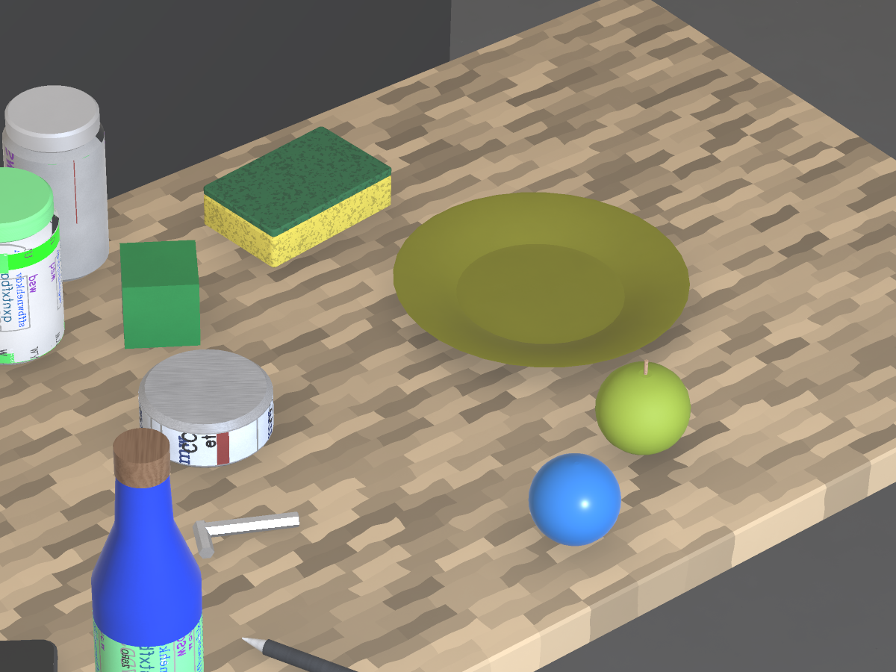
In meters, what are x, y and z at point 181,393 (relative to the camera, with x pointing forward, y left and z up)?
(2.214, 0.167, -0.036)

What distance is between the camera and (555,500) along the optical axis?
6.971 ft

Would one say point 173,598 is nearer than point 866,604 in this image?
Yes

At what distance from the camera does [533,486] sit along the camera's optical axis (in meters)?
2.14

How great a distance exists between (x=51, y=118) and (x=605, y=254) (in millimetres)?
387

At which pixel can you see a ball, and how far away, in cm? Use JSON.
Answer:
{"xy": [574, 499], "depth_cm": 212.2}

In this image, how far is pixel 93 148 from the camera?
2311 millimetres

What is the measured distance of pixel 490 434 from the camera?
224.5cm

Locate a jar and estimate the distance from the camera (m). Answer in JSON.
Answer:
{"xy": [68, 163], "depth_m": 2.301}

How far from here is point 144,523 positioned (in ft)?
6.14

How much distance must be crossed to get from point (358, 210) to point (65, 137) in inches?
9.07

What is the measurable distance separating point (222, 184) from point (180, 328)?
144 mm

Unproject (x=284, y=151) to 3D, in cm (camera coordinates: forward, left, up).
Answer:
(243.7, 11.3, 12.7)

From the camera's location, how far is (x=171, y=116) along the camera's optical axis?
9.101 feet

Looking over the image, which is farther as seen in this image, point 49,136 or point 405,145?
point 405,145

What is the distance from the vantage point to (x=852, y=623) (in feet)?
10.01

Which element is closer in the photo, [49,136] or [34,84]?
[49,136]

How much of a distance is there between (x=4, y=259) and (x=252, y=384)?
17.7 cm

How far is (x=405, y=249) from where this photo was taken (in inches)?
93.45
